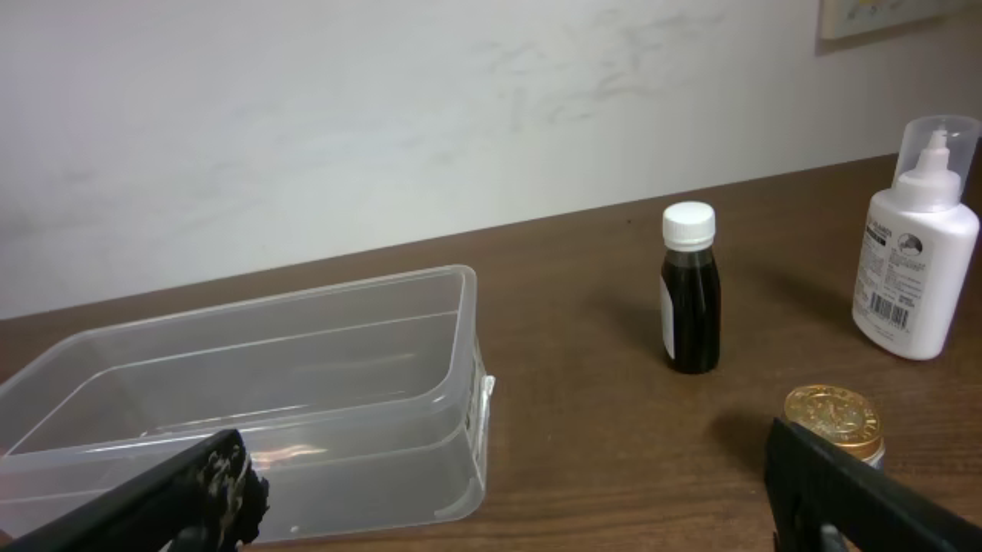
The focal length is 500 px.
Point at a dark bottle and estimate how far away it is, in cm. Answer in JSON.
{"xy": [692, 289], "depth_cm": 30.9}
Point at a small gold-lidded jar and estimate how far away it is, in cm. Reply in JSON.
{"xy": [832, 425], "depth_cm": 22.4}
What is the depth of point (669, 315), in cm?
32.7
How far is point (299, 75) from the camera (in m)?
0.562
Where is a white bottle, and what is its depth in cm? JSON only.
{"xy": [913, 243], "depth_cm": 27.6}
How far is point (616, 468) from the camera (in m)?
0.288
